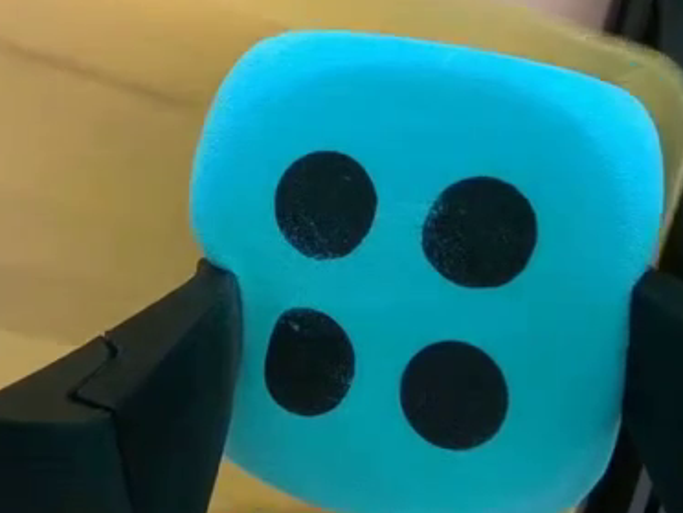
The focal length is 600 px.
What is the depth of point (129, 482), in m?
0.062
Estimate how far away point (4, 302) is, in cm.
18.2
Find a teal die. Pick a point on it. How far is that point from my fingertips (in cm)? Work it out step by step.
Where the fingertips would meet: pixel (436, 289), depth ~ 10.9 cm
Teal die: pixel (425, 293), depth ~ 9.4 cm
Forward = object depth - fingertip depth = 9.4 - 10.9 = -1.5 cm
Right of the fingertips ~ -0.3 cm
Down from the fingertips ~ -0.2 cm
Total distance = sqrt(forward**2 + right**2 + down**2) = sqrt((-1.5)**2 + (-0.3)**2 + (-0.2)**2) = 1.5 cm
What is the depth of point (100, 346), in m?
0.071
